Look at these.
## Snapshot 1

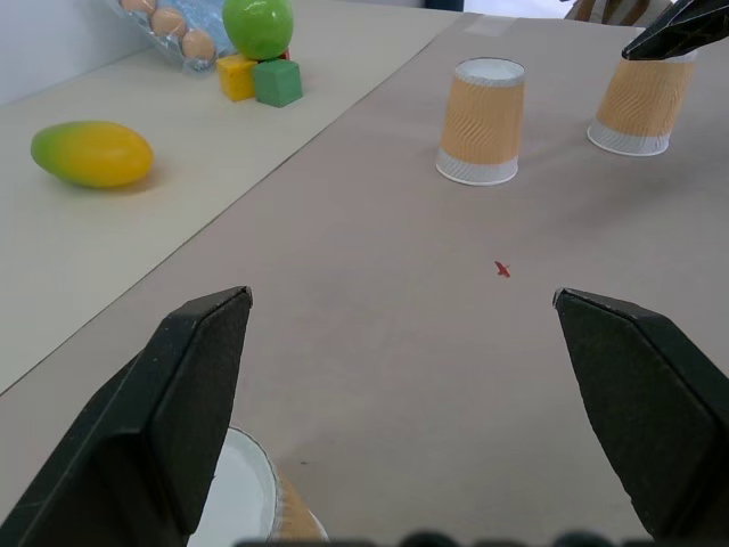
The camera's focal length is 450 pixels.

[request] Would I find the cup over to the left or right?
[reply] Right
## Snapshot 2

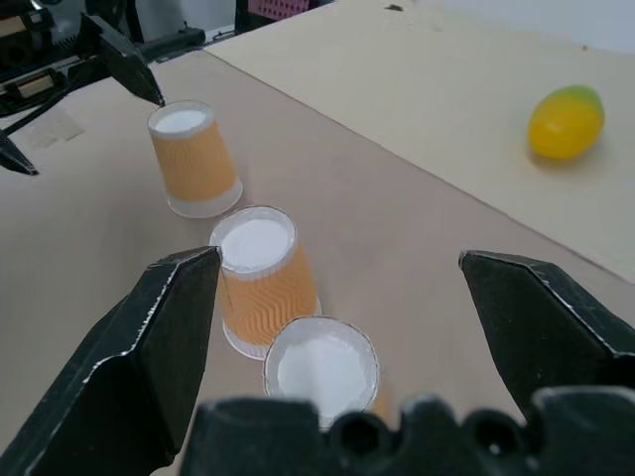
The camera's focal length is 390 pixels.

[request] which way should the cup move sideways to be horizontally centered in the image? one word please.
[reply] Right
